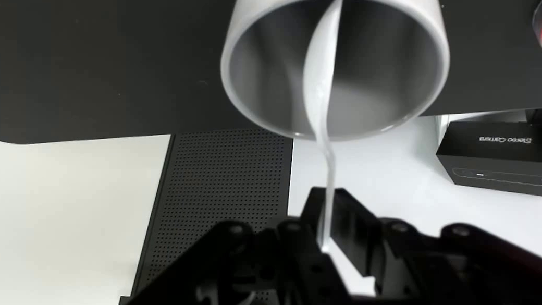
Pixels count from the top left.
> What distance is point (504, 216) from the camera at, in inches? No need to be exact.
28 inches
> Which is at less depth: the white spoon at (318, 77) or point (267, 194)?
The white spoon at (318, 77)
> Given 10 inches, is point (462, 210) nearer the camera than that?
No
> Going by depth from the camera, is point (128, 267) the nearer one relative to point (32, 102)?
No
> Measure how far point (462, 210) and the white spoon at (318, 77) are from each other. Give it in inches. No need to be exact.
27 inches
